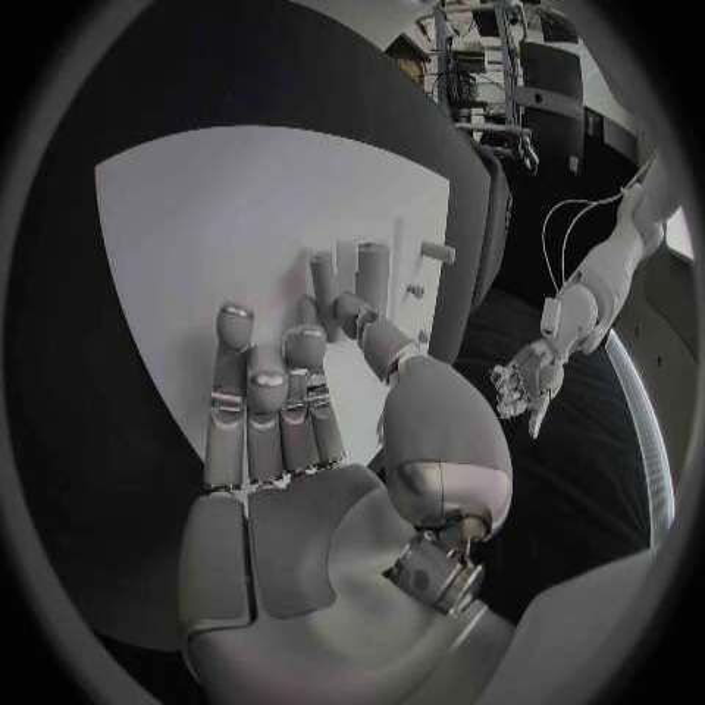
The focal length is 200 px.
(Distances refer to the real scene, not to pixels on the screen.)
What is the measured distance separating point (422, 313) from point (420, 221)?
0.405 ft

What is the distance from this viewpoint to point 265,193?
0.330ft

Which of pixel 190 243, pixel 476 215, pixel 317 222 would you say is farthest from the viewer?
pixel 476 215

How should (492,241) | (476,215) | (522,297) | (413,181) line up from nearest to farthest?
(413,181) < (476,215) < (492,241) < (522,297)

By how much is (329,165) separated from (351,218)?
4.1 centimetres

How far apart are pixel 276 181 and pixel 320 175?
0.035 meters

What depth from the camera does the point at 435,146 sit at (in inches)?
8.11

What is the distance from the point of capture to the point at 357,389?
0.808 feet

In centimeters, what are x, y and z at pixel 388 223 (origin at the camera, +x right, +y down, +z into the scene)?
(4.3, -10.6, 18.6)

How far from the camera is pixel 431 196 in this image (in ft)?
0.760

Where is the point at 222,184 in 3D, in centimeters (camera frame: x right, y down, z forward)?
(-6.9, -7.5, 8.2)

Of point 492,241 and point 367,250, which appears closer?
point 367,250

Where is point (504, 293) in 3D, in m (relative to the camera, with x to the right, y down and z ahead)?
(2.437, -0.738, 2.467)

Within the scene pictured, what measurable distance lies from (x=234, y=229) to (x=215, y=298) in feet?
0.114

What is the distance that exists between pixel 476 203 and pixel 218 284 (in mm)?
594

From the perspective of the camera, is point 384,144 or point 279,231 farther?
point 384,144

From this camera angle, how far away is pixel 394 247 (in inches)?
8.01

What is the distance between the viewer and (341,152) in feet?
0.406

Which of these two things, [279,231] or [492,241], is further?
[492,241]

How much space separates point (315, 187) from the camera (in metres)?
0.122

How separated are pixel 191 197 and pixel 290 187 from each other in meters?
0.062

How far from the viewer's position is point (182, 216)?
2.88 inches

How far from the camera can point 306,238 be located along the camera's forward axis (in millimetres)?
132
